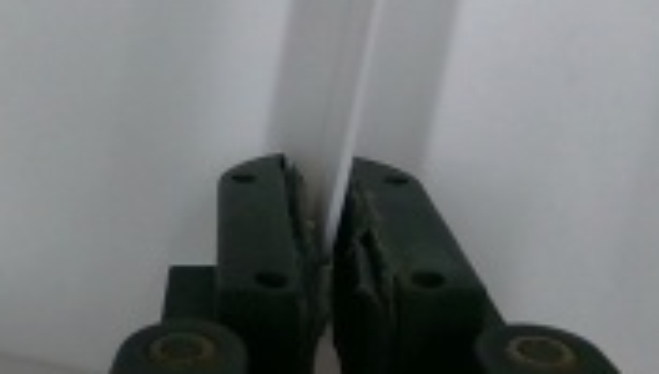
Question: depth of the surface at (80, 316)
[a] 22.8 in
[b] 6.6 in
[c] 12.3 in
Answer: b

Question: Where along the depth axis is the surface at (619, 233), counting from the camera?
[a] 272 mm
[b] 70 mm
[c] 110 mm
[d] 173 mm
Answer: d

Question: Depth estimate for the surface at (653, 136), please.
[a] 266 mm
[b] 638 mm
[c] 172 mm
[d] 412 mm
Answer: c

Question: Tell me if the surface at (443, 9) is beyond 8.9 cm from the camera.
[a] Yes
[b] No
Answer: a

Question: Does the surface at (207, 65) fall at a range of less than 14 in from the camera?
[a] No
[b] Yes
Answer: b

